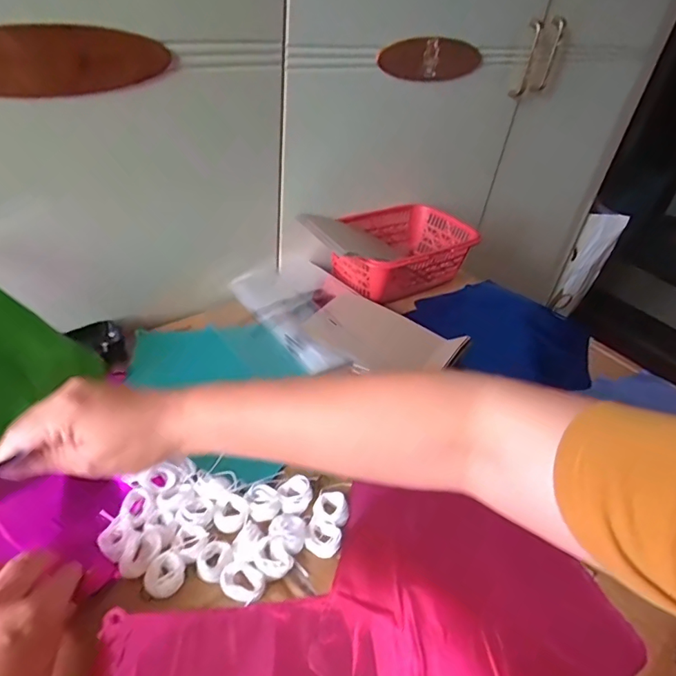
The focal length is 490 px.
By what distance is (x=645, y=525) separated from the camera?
21.5 cm

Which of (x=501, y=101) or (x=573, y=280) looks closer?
(x=501, y=101)

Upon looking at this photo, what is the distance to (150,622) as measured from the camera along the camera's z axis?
322 millimetres

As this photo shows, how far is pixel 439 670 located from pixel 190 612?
0.176 metres

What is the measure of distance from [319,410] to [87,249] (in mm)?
451

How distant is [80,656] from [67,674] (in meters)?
0.011

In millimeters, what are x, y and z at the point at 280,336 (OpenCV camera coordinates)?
(-68, 0, 579)

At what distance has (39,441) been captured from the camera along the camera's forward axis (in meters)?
0.312

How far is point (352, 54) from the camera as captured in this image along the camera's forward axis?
629 mm

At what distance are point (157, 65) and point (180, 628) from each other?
47.1 cm

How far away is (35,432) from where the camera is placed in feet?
1.021

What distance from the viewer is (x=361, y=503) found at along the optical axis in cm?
40.9

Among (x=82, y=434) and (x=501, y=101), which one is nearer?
(x=82, y=434)

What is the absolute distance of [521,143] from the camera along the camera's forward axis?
1.194 meters

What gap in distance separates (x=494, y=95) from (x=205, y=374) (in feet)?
2.237

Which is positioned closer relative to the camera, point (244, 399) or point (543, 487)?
point (543, 487)

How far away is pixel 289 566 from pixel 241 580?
35 millimetres

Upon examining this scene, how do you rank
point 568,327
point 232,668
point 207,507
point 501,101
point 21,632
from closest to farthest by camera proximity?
point 21,632 < point 232,668 < point 207,507 < point 568,327 < point 501,101

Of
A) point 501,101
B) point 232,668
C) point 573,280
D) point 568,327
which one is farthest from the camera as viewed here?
point 573,280

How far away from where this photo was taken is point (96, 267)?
2.073 feet

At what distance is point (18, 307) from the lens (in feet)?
1.453

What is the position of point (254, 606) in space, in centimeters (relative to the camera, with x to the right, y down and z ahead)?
(-5.9, 19.0, 33.5)

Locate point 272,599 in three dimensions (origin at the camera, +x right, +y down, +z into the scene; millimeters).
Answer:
(-47, 190, 345)
